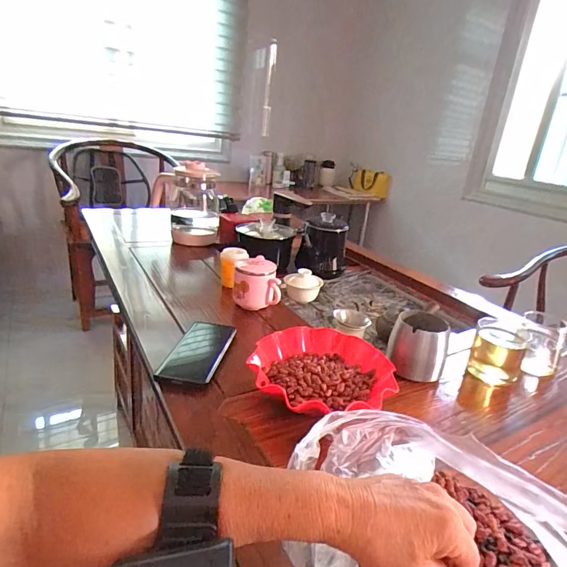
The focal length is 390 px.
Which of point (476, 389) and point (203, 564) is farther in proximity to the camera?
point (476, 389)

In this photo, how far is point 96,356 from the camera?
1747 millimetres

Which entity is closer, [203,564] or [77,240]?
[203,564]

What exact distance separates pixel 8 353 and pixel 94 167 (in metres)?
0.933

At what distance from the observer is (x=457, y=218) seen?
208.3 cm

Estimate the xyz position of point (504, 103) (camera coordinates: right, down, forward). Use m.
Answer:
(1.056, -0.856, 1.819)

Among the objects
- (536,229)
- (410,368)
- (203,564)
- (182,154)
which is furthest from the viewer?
(182,154)

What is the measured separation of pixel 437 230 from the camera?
214.8cm

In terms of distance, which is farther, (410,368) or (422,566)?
(410,368)

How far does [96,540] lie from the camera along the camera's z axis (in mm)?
243

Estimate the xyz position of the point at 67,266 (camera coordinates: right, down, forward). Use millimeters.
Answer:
(-1093, -85, 2045)

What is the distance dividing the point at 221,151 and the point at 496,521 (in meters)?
2.476

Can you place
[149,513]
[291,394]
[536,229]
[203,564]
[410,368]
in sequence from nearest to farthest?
[203,564]
[149,513]
[291,394]
[410,368]
[536,229]

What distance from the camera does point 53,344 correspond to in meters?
1.801

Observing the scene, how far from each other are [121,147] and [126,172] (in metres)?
0.150

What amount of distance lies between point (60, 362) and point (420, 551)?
180.6cm

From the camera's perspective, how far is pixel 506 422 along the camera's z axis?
525 millimetres

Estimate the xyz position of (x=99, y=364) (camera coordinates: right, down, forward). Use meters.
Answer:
(-0.782, 0.345, 1.722)

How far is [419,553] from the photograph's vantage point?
251mm

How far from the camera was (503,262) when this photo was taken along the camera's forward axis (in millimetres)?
1966

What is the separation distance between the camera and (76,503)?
9.89 inches

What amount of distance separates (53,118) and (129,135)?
0.352 m

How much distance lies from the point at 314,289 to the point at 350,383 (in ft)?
1.332
